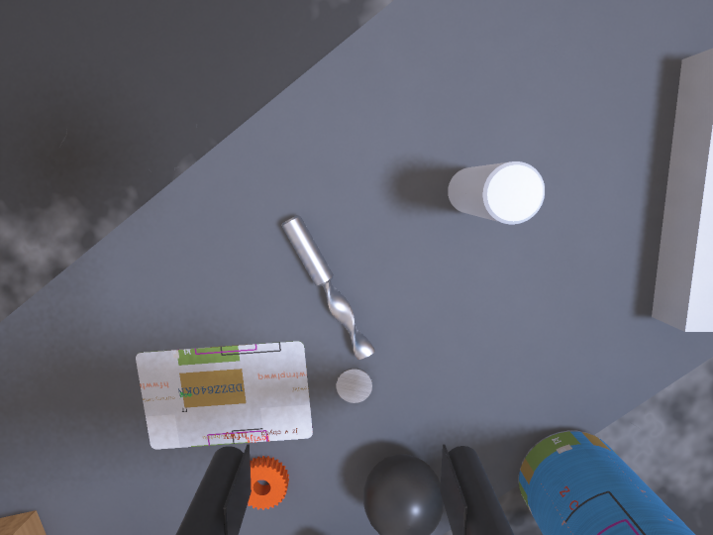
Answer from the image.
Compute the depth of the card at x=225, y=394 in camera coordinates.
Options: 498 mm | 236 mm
236 mm
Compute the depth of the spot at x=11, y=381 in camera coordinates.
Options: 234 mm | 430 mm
234 mm
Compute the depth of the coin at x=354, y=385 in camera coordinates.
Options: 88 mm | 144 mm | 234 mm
234 mm
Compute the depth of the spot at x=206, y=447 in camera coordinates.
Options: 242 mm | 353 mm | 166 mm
242 mm
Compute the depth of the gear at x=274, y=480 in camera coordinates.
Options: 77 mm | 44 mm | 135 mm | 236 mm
236 mm
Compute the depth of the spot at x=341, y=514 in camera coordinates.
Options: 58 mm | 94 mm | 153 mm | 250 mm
250 mm
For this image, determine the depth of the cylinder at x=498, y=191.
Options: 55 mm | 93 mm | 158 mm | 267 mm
158 mm
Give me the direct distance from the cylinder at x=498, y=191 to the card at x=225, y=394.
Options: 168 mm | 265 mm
168 mm
